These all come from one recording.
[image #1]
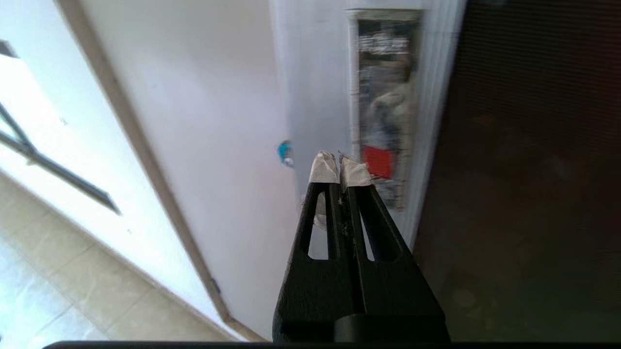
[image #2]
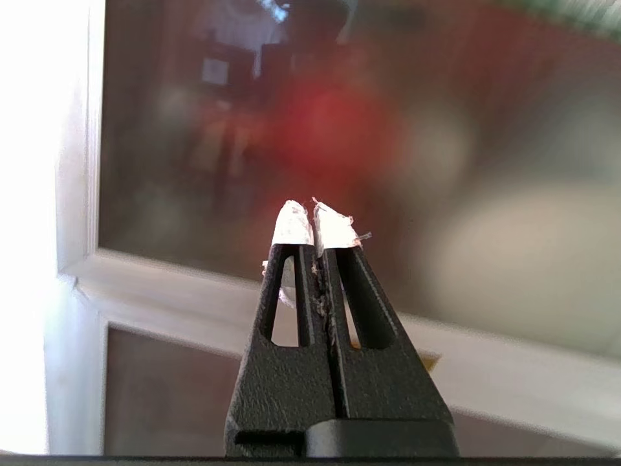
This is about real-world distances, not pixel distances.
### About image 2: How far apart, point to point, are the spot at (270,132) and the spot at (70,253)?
0.22 m

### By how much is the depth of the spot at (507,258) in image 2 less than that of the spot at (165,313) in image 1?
1.23 m

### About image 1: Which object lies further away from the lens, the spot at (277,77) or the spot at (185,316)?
the spot at (185,316)

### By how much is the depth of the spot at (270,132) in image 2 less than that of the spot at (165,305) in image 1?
1.29 m

